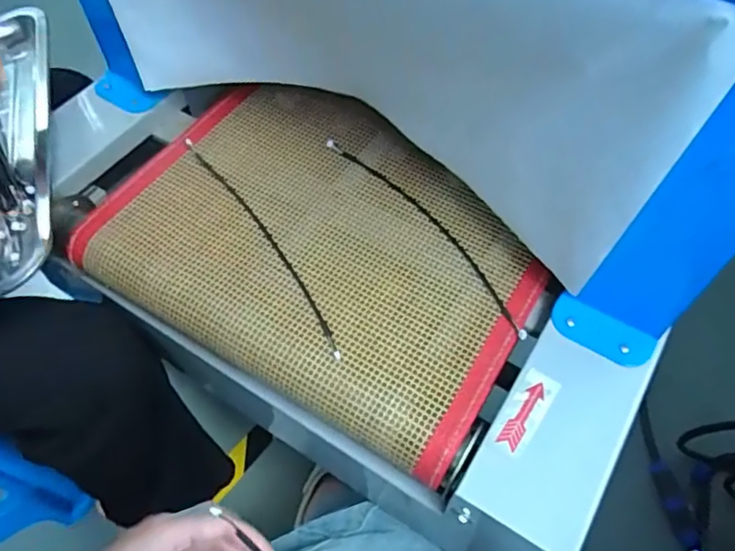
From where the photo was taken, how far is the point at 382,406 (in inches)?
17.52

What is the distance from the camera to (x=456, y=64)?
1.404ft

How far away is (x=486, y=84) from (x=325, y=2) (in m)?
0.15

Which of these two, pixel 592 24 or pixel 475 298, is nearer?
pixel 592 24

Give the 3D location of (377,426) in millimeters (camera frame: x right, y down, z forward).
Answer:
(7, 115, 444)

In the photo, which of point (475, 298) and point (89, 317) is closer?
point (475, 298)

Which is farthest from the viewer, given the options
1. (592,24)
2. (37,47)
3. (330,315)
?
(37,47)

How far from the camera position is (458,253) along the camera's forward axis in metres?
0.52

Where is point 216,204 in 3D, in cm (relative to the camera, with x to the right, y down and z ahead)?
(-14.5, -6.9, 55.7)

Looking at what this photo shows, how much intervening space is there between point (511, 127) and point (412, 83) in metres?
0.10

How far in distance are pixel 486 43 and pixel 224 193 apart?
0.955 ft

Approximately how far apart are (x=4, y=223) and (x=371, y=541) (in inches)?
16.71

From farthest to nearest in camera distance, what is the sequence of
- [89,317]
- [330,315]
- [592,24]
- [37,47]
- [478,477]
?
1. [37,47]
2. [89,317]
3. [330,315]
4. [478,477]
5. [592,24]

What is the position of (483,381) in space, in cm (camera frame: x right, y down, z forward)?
(8.9, 8.2, 44.7)

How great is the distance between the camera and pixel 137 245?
1.750 ft

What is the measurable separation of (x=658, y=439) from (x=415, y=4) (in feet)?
2.84

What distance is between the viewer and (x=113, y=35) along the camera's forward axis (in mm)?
647

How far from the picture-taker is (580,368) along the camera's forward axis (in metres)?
0.45

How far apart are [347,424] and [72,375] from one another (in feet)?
0.91

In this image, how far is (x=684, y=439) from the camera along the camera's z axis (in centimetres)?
93.3

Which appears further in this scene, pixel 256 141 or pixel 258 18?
pixel 256 141

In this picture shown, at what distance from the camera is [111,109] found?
619 millimetres

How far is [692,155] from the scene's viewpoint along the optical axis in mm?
327
